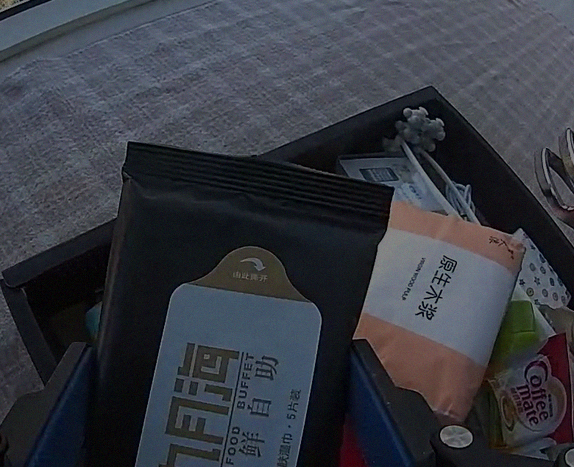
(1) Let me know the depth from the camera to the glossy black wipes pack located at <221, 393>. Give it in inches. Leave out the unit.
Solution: 3.8
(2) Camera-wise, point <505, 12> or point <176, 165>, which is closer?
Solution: point <176, 165>
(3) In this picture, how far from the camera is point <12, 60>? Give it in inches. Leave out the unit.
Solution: 12.3
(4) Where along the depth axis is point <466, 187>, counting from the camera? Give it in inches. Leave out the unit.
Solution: 13.1
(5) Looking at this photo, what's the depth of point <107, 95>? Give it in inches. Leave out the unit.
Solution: 12.6
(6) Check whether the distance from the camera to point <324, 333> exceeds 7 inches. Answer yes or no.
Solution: no
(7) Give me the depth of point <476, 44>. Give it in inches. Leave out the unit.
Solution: 20.4
